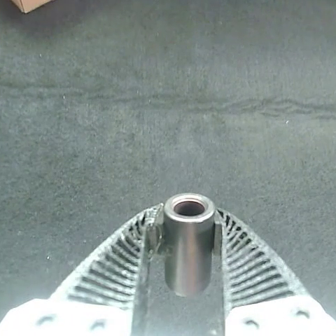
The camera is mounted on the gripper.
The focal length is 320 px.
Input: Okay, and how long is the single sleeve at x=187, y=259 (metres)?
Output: It comes to about 0.044 metres.
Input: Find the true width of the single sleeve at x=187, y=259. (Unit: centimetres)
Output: Around 2.1 centimetres, I'd say.
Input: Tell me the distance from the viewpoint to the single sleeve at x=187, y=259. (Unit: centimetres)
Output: Roughly 12.4 centimetres.
